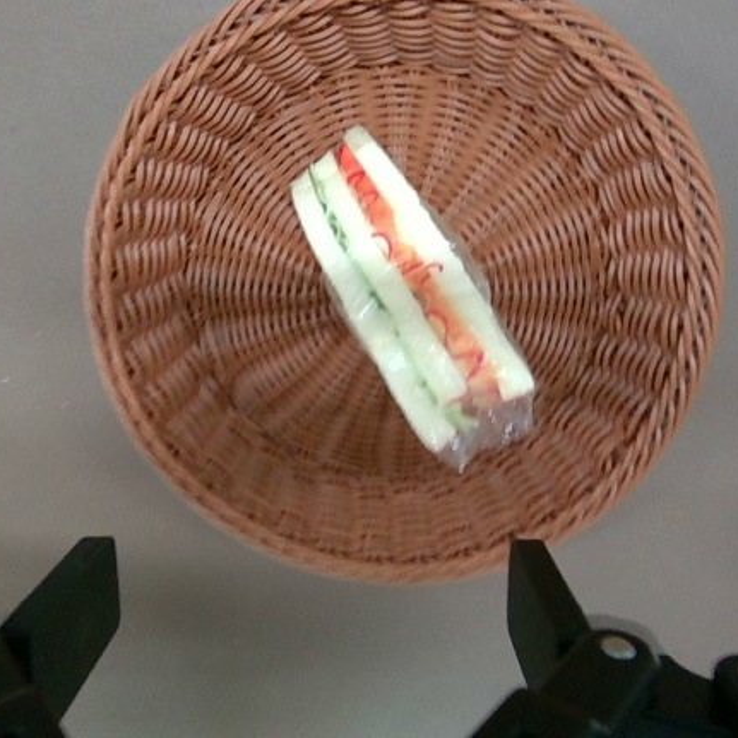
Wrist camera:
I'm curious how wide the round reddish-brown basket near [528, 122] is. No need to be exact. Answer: The round reddish-brown basket near [528, 122]: about 29 cm.
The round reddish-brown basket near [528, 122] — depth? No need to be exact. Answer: Around 32 cm.
